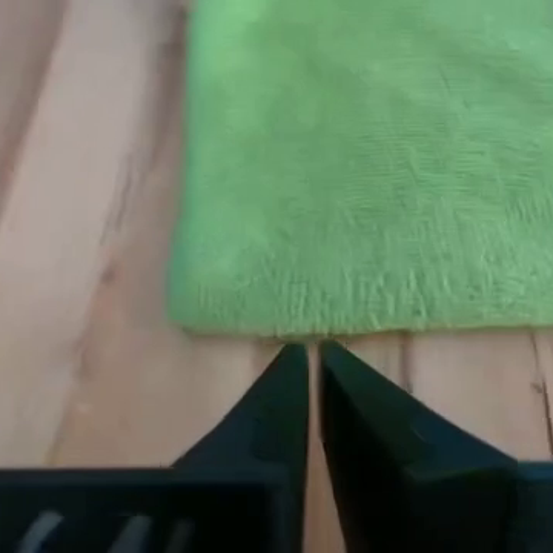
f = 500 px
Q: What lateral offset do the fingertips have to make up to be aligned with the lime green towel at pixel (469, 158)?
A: 50 mm to the right
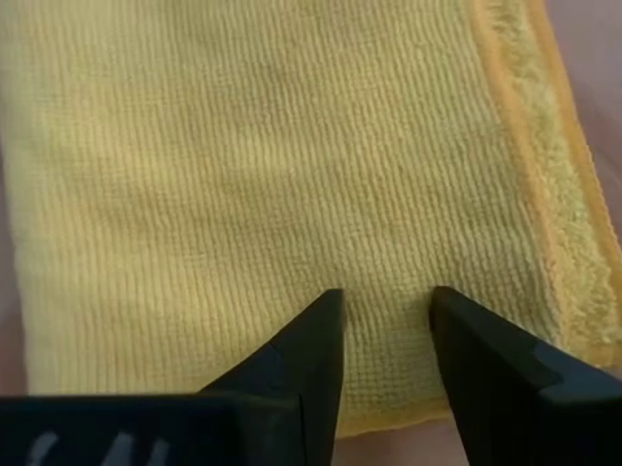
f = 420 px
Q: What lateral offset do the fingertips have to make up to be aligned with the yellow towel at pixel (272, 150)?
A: 32 mm to the left
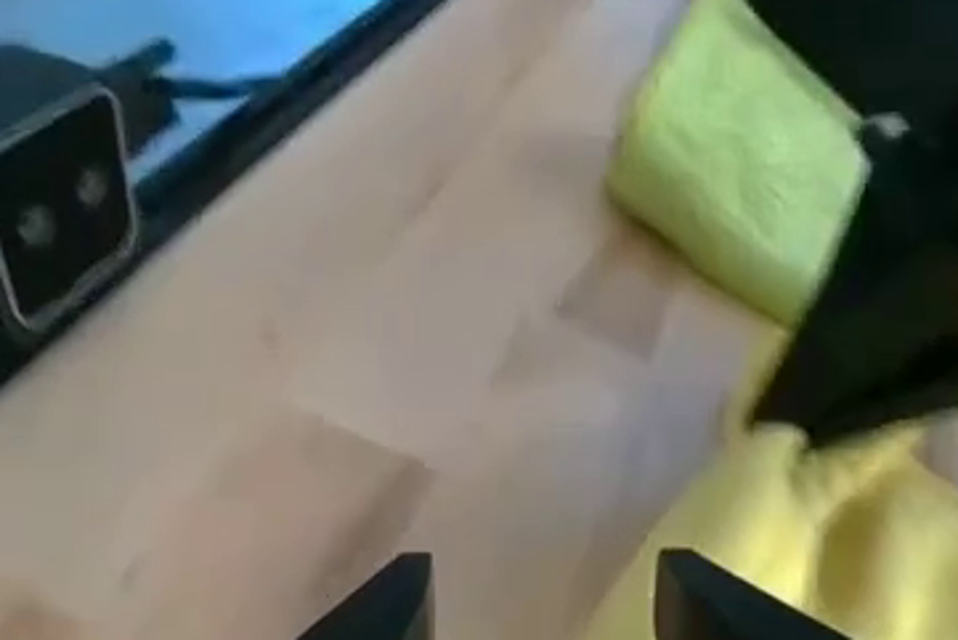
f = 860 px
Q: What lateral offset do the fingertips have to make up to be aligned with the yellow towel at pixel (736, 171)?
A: 91 mm to the right
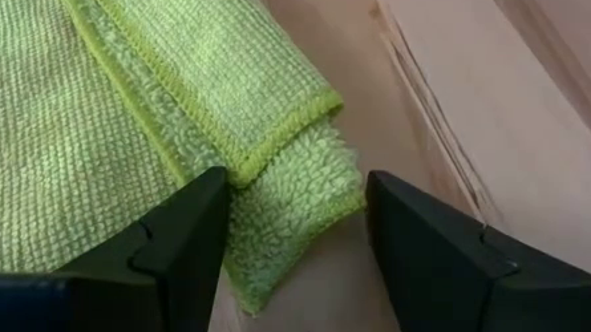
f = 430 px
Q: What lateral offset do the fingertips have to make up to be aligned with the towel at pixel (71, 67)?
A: 66 mm to the left
